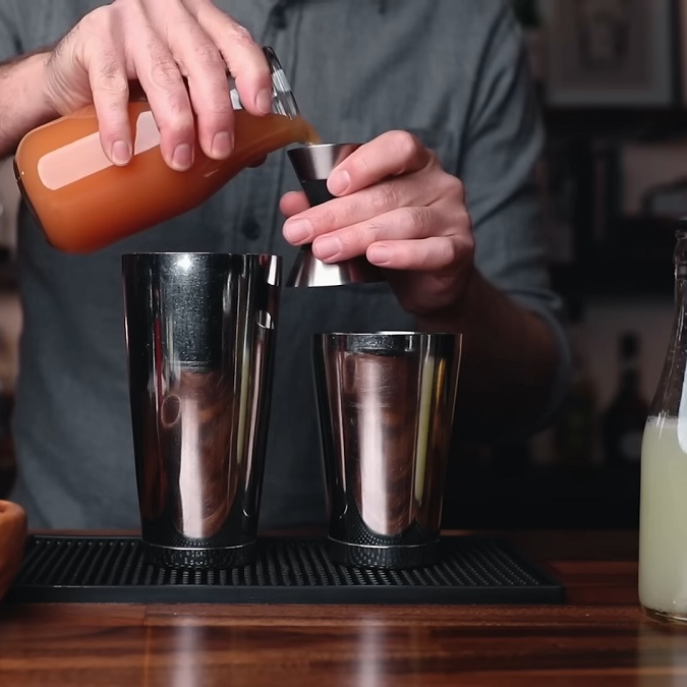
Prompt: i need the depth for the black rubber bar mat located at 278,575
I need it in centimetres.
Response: 99.4 cm

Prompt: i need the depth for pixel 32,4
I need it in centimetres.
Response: 147.8 cm

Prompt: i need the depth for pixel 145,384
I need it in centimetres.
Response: 99.7 cm

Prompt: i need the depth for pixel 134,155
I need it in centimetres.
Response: 104.3 cm

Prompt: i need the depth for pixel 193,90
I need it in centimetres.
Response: 101.2 cm

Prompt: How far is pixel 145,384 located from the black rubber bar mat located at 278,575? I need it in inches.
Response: 5.2 in

